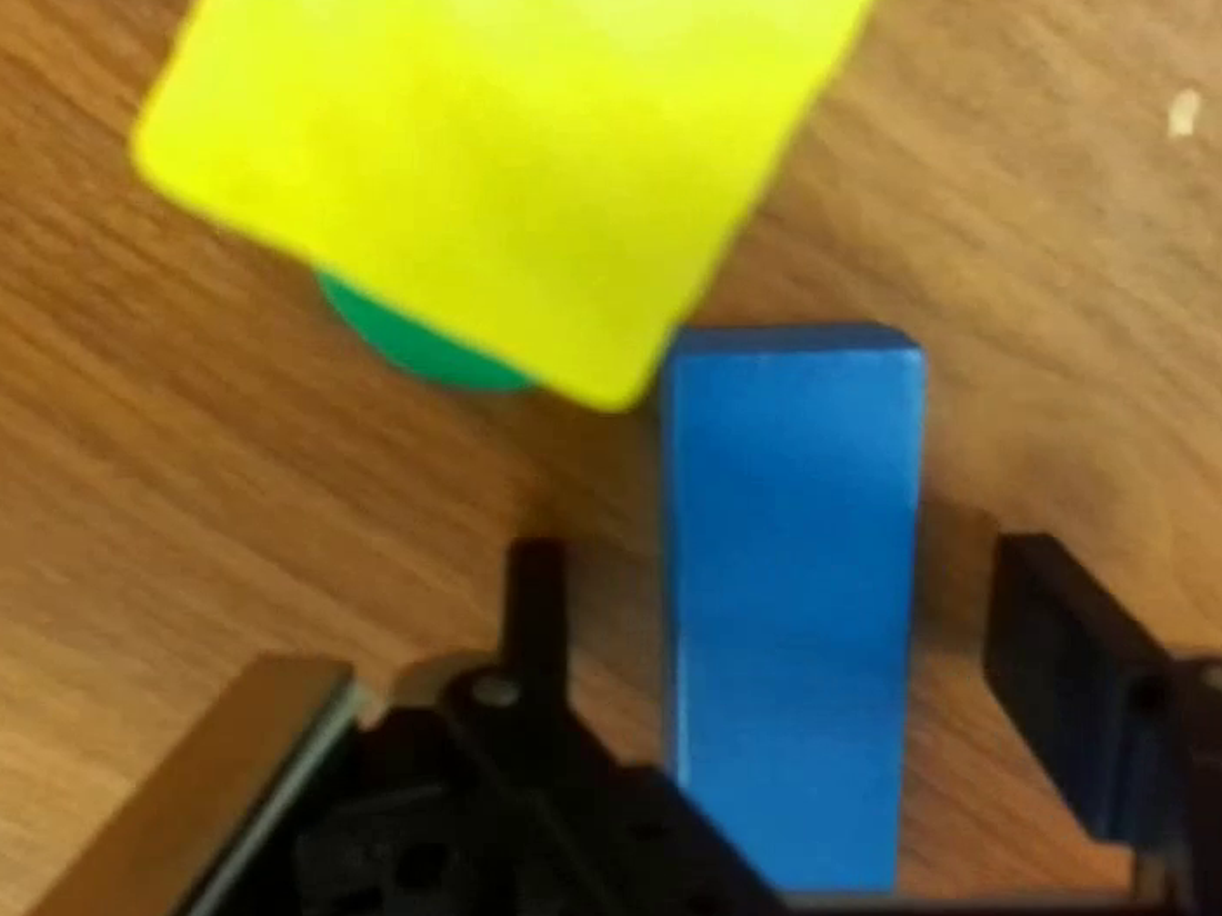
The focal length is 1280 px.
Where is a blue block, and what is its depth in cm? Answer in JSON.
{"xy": [793, 404], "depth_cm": 14.6}
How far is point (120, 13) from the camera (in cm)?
14.0
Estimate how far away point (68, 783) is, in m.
0.17
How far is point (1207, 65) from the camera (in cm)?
15.2
